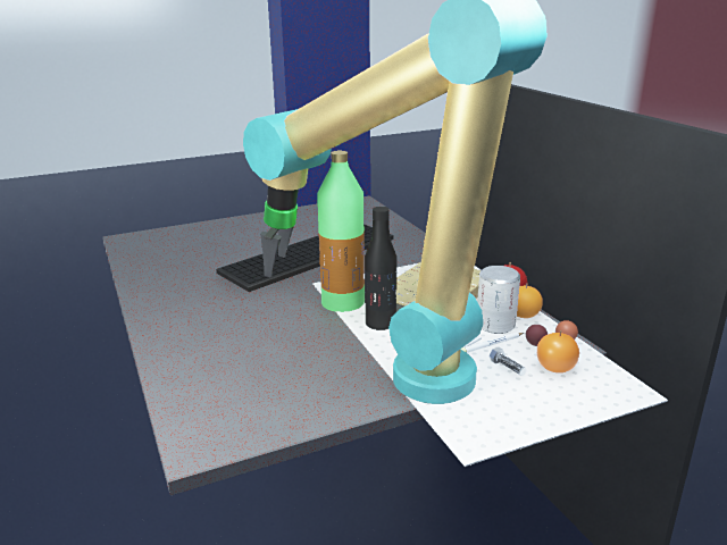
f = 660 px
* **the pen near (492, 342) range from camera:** 118 cm
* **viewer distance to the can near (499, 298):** 119 cm
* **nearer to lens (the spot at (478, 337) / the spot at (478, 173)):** the spot at (478, 173)
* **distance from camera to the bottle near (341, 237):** 124 cm
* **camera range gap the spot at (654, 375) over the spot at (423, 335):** 44 cm
